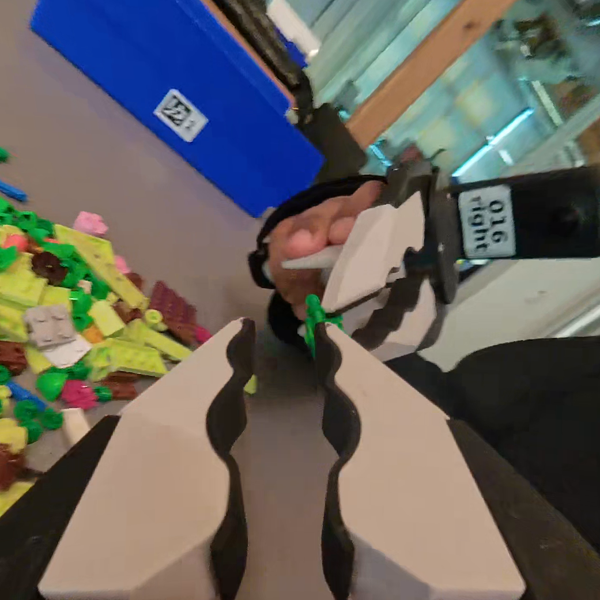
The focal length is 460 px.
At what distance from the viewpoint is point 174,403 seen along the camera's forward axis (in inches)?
3.76

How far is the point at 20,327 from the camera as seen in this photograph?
180mm

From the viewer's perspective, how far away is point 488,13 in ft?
8.852

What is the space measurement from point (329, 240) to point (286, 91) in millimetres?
1556

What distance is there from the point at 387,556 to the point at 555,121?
5.810m

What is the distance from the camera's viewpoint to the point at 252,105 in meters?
0.486

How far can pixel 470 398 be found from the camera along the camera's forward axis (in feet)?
1.346

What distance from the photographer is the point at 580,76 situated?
4.260 metres

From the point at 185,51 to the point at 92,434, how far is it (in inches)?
17.41

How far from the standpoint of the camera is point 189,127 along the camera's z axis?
494 millimetres

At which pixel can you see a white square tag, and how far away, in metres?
(180, 116), 0.488 metres

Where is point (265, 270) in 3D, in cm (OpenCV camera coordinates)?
(-2.2, -1.5, 30.0)

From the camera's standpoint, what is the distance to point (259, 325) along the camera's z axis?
381 millimetres

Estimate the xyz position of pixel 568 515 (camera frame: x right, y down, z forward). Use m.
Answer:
(0.169, 0.138, 0.277)
